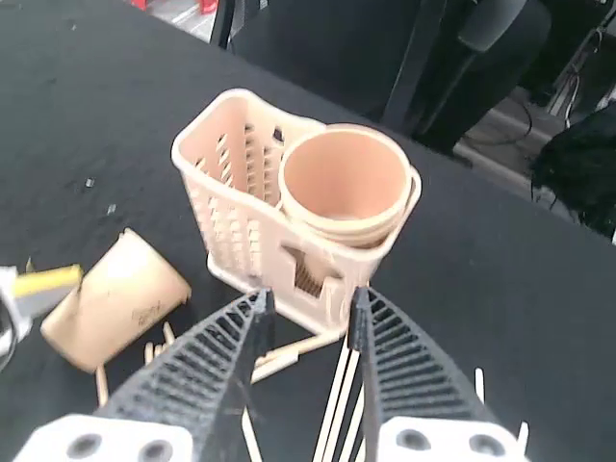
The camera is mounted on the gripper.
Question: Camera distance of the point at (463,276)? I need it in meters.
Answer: It's 0.400 m away.

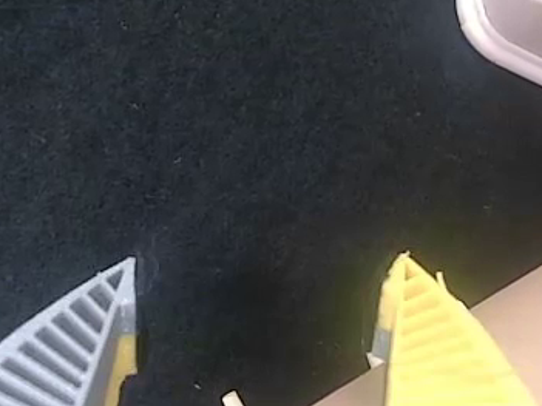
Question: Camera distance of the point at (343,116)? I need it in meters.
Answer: It's 0.185 m away.

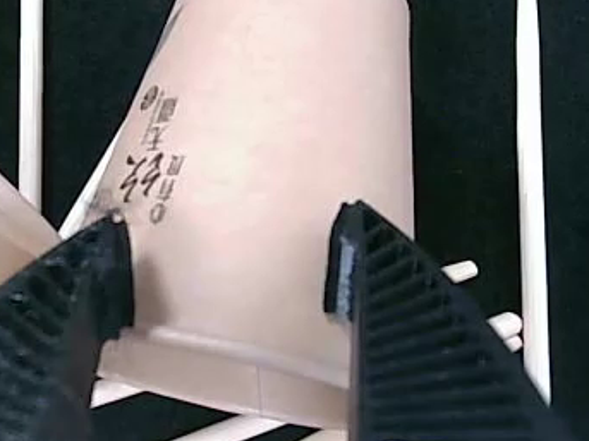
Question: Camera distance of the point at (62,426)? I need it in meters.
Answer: It's 0.098 m away.

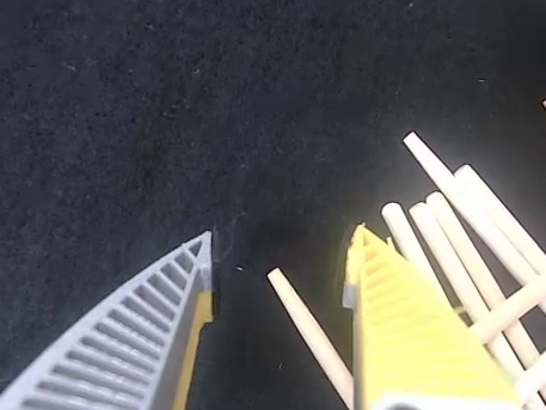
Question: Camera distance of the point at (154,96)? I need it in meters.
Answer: It's 0.150 m away.

